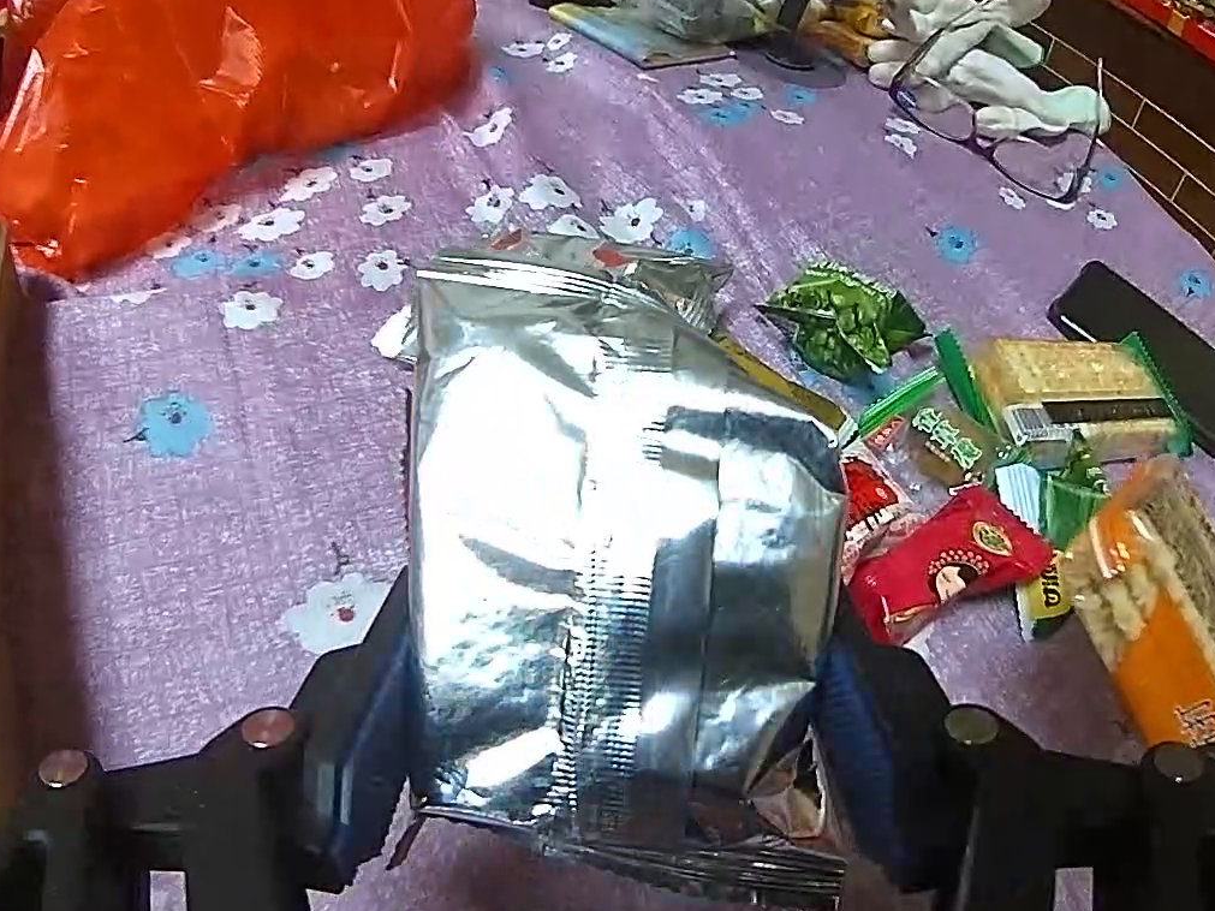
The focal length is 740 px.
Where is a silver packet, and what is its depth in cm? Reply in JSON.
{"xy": [625, 523], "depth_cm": 9.3}
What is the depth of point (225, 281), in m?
0.237
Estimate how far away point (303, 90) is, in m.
0.279
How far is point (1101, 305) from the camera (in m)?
0.299
